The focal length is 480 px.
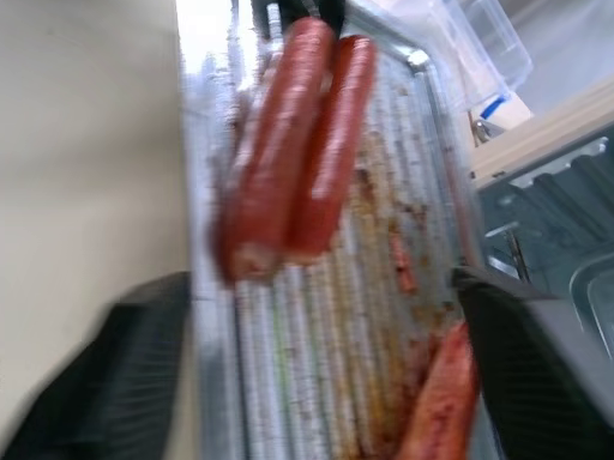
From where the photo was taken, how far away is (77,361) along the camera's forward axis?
66 mm

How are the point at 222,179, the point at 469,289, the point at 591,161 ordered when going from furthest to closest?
the point at 591,161 → the point at 222,179 → the point at 469,289

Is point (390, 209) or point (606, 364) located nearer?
point (606, 364)

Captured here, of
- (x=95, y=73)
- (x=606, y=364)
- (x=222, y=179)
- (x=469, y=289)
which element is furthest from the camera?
(x=95, y=73)

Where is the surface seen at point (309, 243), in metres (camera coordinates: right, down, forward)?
(0.001, 0.004, 0.124)

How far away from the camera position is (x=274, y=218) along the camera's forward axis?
0.374 feet

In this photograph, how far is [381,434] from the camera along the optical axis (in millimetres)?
151

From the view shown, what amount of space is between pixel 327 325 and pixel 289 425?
3.3 centimetres

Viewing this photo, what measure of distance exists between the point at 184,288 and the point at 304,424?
62mm

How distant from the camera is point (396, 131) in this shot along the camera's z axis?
8.99 inches

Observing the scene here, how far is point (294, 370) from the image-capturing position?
0.14 metres

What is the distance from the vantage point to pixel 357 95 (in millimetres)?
152

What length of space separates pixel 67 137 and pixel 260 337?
9.9 cm

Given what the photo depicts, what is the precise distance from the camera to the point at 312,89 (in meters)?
0.14

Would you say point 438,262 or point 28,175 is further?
point 438,262

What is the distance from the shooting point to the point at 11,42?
16.3 cm

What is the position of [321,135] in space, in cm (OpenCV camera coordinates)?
(0.4, -2.7, 13.9)

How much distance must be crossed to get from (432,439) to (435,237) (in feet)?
0.32

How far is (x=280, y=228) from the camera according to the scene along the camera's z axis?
4.55 inches

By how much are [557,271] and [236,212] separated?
327mm

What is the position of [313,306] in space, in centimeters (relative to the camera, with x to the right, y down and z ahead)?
(0.2, 2.4, 14.7)
